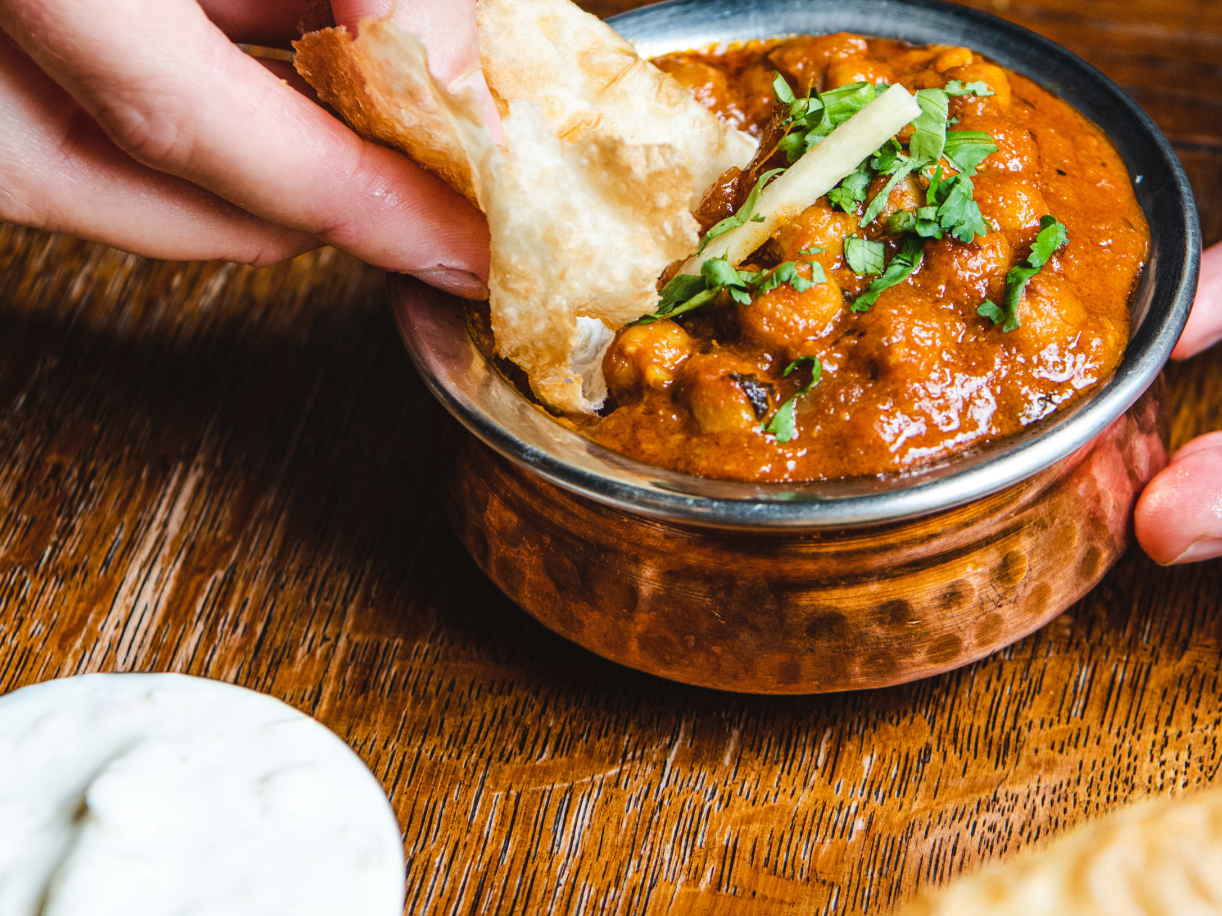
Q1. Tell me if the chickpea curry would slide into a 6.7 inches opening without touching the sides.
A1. yes

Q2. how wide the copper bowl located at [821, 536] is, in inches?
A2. around 4.5 inches

